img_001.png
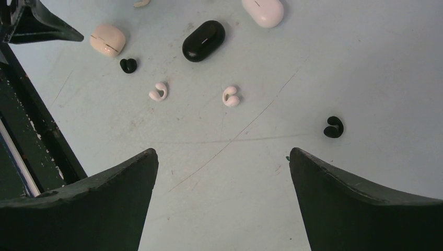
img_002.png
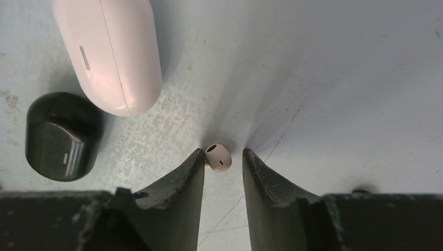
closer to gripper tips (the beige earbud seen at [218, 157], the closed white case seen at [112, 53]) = The beige earbud.
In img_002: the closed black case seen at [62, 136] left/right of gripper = Left.
